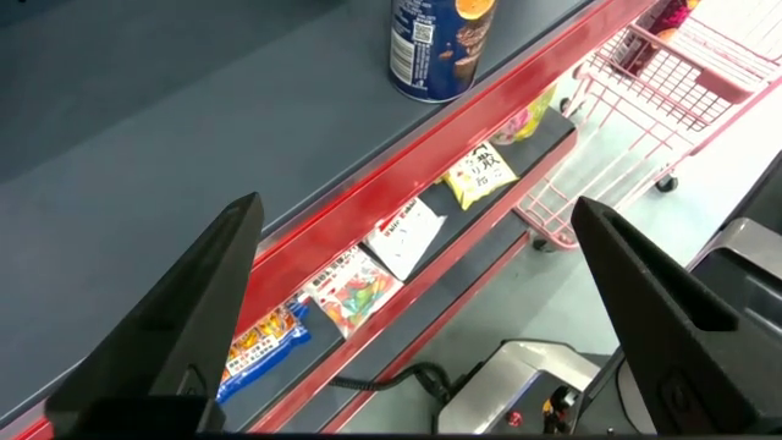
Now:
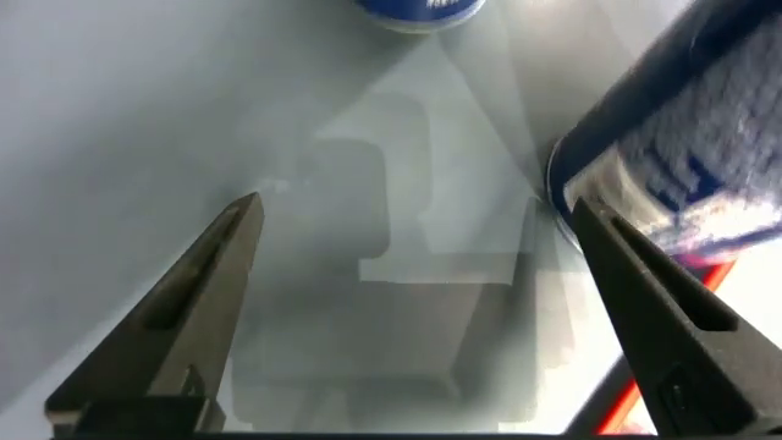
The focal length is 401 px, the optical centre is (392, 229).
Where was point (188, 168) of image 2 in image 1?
[246, 28]
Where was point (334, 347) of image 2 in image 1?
[303, 91]
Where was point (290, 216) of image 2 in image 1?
[291, 47]
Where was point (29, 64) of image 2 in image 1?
out of view
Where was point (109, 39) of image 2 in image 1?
out of view
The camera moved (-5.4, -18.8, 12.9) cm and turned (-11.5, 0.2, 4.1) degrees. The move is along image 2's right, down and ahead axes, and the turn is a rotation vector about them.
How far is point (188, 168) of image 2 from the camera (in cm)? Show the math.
In image 1: (246, 28)
Lens distortion: small
With the camera's turn undone = (246, 28) rotated by (11.5, -0.2, -4.1) degrees = (206, -73)
Shift in y = -73 - 168 = -241 px
Pixels from centre = -73 - 229 = -302 px
Depth = (focal length * move down - pixels from centre * move ahead) / shift = (401 * (-18.8) - (-302) * 12.9) / (-241) = (-7538.8 - (-3895.8)) / (-241) = -3643 / (-241) = 15.1 cm
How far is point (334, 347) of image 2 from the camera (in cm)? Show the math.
In image 1: (303, 91)
Lens distortion: small
With the camera's turn undone = (303, 91) rotated by (11.5, -0.2, -4.1) degrees = (279, 1)
Shift in y = 1 - 347 = -346 px
Pixels from centre = 1 - 229 = -228 px
Depth = (focal length * move down - pixels from centre * move ahead) / shift = (401 * (-18.8) - (-228) * 12.9) / (-346) = (-7538.8 - (-2941.2)) / (-346) = -4597.6 / (-346) = 13.3 cm
